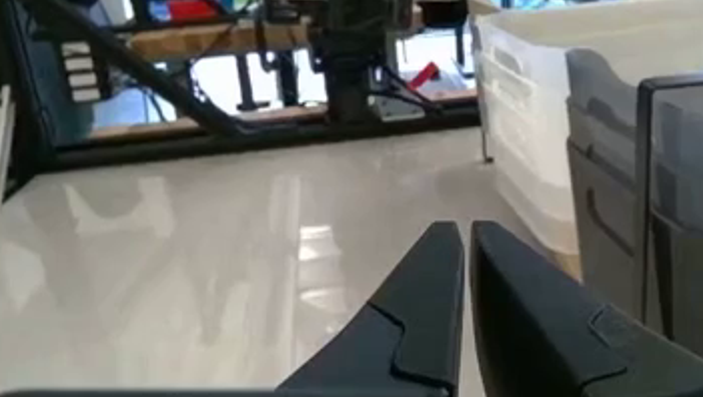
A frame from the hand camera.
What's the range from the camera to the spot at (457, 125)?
73.0 centimetres
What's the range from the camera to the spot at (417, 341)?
6.7 centimetres
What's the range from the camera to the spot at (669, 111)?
21.8 centimetres
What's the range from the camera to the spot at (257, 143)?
75.4 centimetres
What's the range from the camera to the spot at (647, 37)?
47.8 centimetres
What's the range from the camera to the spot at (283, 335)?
41.4 centimetres
